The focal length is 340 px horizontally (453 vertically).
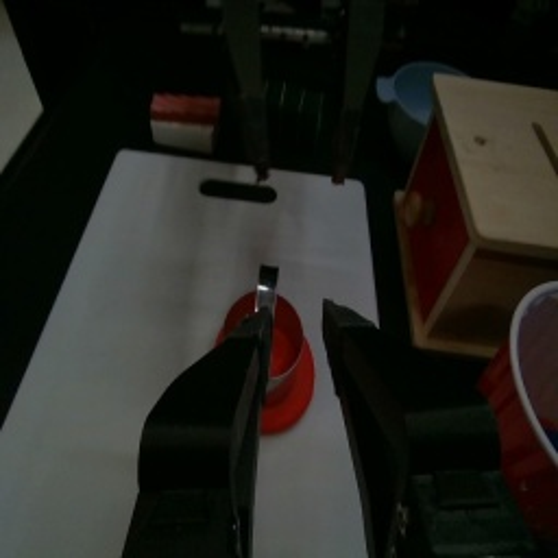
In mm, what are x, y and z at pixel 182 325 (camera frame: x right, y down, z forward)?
(-79, 28, 282)

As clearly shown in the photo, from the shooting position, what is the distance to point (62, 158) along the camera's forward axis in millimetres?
374

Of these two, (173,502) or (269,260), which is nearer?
(173,502)

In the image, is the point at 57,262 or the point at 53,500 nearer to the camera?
the point at 53,500

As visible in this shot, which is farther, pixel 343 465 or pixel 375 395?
pixel 343 465

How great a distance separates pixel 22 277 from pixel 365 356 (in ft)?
1.040

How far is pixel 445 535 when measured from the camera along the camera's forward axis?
63 mm

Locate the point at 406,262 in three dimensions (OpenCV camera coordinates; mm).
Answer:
(123, -13, 322)

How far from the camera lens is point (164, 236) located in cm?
32.8

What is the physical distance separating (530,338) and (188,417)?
24.3 centimetres

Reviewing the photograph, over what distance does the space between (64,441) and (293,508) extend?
16.0cm

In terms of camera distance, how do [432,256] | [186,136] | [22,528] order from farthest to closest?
[186,136] > [432,256] > [22,528]

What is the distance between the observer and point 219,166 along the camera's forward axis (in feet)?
1.262

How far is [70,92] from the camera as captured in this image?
1.435ft

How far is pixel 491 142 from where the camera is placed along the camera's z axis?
25.4cm

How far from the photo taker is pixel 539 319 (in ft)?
0.711

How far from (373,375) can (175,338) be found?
0.714 ft

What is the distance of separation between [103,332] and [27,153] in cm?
21.6

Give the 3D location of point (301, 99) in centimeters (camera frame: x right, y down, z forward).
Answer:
(2.9, -15.9, 39.9)

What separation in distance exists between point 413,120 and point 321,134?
0.111 metres

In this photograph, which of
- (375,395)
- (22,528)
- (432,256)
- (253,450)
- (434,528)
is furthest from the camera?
(432,256)

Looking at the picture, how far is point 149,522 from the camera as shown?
0.066m

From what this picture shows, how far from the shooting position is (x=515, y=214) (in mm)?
218
